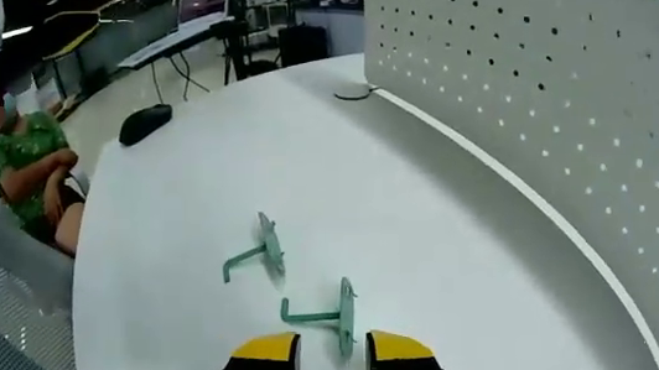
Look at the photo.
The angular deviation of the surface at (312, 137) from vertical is 90 deg.
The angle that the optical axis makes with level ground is 42 deg.
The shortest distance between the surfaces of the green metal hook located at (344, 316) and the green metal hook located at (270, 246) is 1.6 cm.
